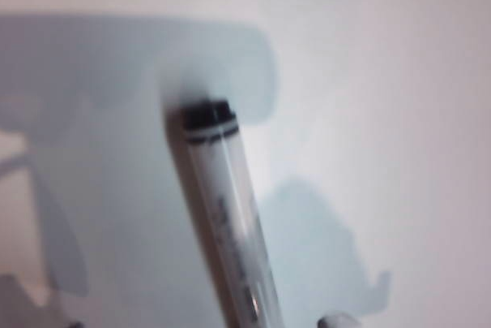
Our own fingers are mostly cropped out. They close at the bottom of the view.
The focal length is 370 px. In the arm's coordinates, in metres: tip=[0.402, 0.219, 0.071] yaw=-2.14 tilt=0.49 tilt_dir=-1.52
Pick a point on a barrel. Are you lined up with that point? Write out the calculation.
Barrel: pixel (232, 238)
Going straight down, the gripper lands at: (176, 269)
Offset right in the image ~ 0.016 m
Offset up in the image ~ 0.012 m
Image right, in the arm's axes = (cos(yaw), sin(yaw)) = (cos(-2.14), sin(-2.14)) = (-0.539, -0.842)
Image up, in the arm's axes = (-sin(yaw), cos(yaw)) = (0.842, -0.539)
Move = offset right * image right + offset up * image up = 0.016 * (-0.539, -0.842) + 0.012 * (0.842, -0.539) = (0.001, -0.020) m
Target = tip + move = (0.402, 0.219) + (0.001, -0.020) = (0.403, 0.199) m
Length of the move = sqrt(0.001**2 + (-0.020)**2) = 0.02002 m
Lined up (within 0.02 m)? 0.02002 >= 0.02, so no
